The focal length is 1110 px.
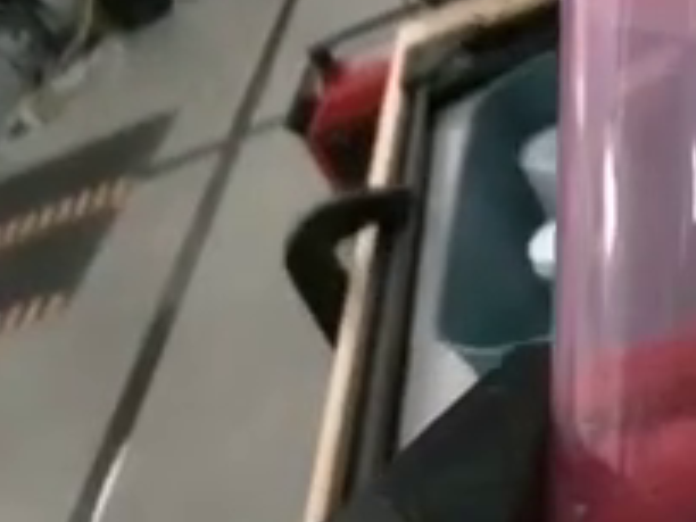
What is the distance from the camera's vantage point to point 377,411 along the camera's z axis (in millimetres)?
494

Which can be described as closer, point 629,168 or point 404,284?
point 629,168

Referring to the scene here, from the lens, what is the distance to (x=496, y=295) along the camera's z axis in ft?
1.424

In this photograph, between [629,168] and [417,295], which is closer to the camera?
[629,168]

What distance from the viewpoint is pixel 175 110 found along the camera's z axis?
372.1 centimetres

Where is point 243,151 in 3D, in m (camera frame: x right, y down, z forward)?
(-0.276, -0.309, 3.202)

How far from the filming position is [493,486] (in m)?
0.076

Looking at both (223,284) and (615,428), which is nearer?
(615,428)

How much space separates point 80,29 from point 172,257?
2237 millimetres

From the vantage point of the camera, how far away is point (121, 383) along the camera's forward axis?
252.1 centimetres

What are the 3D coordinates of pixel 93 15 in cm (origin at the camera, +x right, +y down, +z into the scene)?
(-102.3, -102.2, 480.4)

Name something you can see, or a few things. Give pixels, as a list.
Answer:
- pink see-through medicine bottle (694, 226)

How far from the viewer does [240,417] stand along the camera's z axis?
220.5 cm

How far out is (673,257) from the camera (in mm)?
87

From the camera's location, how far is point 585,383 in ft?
0.292

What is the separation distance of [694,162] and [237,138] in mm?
3247

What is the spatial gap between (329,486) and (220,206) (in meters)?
2.543

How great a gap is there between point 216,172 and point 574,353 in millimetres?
3125
